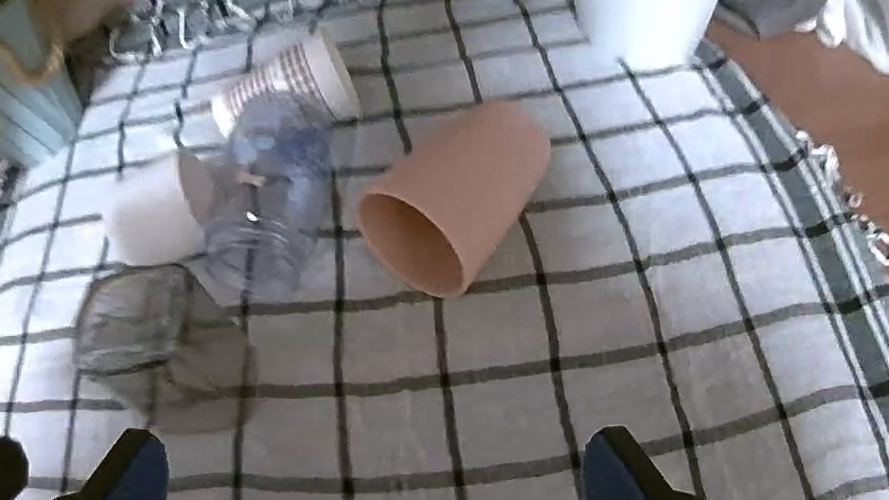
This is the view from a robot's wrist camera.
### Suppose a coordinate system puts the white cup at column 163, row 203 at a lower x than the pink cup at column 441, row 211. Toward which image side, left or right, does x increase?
right

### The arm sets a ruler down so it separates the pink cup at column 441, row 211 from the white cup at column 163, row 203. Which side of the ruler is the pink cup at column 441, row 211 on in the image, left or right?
right

